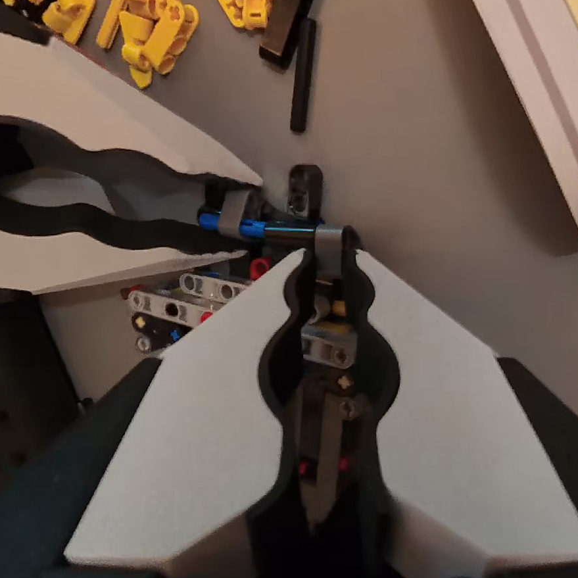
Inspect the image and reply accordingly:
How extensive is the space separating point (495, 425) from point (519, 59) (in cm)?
7.9

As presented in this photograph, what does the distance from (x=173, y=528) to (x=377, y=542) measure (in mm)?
28

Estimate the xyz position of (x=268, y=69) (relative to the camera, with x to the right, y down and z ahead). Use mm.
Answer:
(-5, -69, 172)

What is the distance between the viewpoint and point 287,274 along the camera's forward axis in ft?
0.399

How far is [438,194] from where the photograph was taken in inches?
6.07

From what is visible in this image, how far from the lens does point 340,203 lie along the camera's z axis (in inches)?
6.71

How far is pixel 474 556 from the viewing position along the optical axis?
60mm

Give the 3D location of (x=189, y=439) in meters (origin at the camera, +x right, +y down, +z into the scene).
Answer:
(-0.014, 0.023, 0.080)

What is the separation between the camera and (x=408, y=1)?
0.481 feet

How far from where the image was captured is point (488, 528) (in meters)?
0.063

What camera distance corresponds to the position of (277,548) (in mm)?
73

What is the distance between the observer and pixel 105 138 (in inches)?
5.71

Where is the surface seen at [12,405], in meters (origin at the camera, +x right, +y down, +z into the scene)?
(-0.123, 0.054, 0.252)

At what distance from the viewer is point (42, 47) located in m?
0.136
